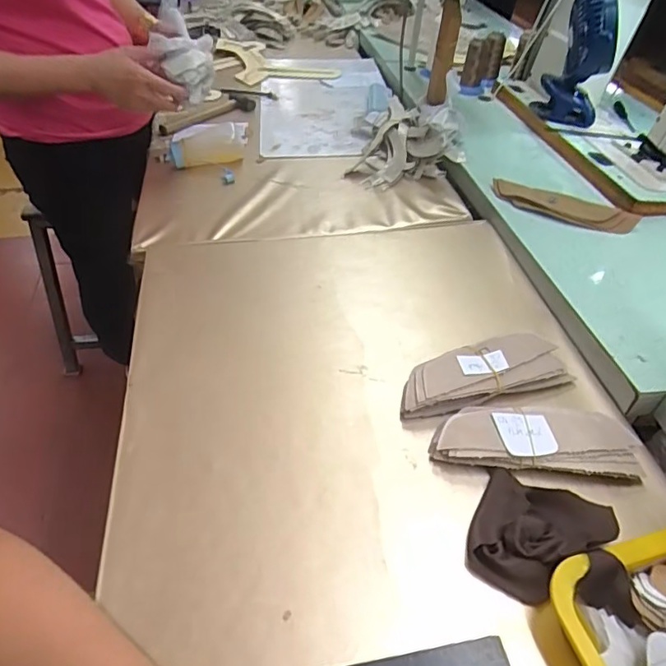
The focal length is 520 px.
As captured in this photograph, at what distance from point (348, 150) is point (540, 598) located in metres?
0.80

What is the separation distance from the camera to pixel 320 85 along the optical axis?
120.6cm

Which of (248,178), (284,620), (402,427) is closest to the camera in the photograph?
(284,620)

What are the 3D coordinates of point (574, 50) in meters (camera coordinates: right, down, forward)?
(0.433, -0.507, 0.932)

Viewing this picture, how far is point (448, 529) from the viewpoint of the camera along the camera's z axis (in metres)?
0.46

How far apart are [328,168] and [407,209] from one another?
19.6 cm

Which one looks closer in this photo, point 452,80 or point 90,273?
point 452,80

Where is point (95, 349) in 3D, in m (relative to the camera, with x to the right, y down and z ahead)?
(-0.675, 0.048, 1.477)

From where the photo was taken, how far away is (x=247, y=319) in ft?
2.14

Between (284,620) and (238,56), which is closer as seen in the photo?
(284,620)

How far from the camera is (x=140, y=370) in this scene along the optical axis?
0.58 metres

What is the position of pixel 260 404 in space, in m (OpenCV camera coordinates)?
(-0.078, 0.076, 0.555)

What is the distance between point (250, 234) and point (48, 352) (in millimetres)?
1065

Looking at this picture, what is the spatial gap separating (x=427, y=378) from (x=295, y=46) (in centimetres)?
128.5

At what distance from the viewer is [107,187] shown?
0.92m

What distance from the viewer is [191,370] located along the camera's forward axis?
58.9cm

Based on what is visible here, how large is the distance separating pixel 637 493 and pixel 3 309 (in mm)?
1839

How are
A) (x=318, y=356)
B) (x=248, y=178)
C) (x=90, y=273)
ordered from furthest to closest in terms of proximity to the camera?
(x=90, y=273) > (x=248, y=178) > (x=318, y=356)

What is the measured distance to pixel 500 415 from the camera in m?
0.52

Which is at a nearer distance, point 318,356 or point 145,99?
point 318,356

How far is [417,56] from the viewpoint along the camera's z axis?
1.23 m

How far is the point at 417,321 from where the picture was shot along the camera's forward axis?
647 millimetres

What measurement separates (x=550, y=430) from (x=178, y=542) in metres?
0.36
